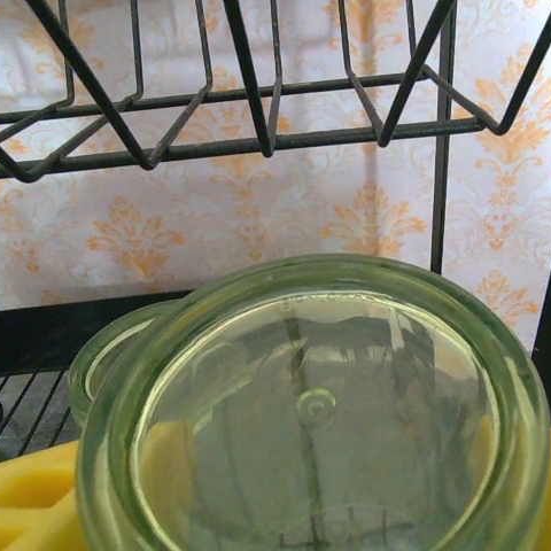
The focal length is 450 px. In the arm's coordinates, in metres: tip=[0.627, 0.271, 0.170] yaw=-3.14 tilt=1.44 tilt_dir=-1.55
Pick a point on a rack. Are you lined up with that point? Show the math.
Rack: at (32, 341)
Spot straight below the gripper: (341, 440)
Gap right in the picture: about -0.198 m
Gap up in the picture: about 0.143 m
Picture right, in the arm's axes = (cos(yaw), sin(yaw)) = (cos(-3.14), sin(-3.14)) = (-1.000, -0.002)
Picture up, in the arm's axes = (-sin(yaw), cos(yaw)) = (0.002, -1.000)
Move = gap right * picture right + gap up * picture up = -0.198 * (-1.000, -0.002) + 0.143 * (0.002, -1.000) = (0.198, -0.143) m
New position = tip + move = (0.627, 0.271) + (0.198, -0.143) = (0.825, 0.128) m
Distance to move = sqrt(0.198^2 + (-0.143)^2) = 0.244 m
Lined up (within 0.02 m)? 0.244 >= 0.02, so no
